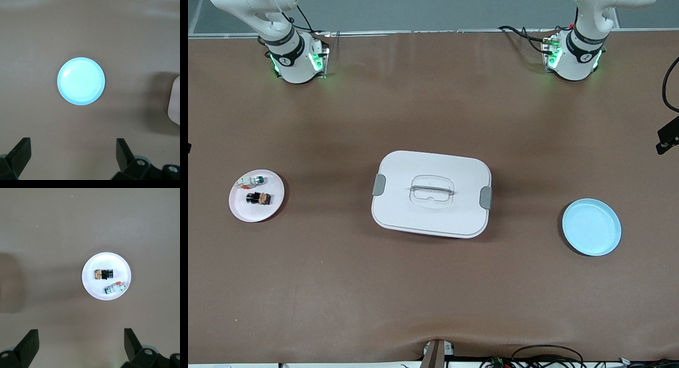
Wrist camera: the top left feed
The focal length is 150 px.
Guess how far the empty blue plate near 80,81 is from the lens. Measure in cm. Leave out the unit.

58.0

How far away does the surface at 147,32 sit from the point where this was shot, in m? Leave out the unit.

0.586

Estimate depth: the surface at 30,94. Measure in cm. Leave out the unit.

57.7

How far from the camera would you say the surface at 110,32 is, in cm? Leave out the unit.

57.7

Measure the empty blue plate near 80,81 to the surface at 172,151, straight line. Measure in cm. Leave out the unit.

49.2

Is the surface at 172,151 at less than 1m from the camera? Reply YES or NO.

YES

